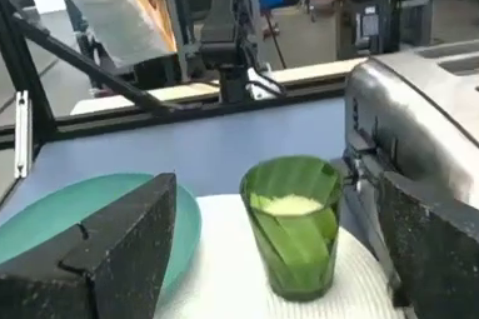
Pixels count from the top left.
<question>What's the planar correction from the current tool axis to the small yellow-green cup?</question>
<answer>right 35 mm, then down 129 mm</answer>
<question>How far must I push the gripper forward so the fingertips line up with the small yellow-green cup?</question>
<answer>169 mm</answer>
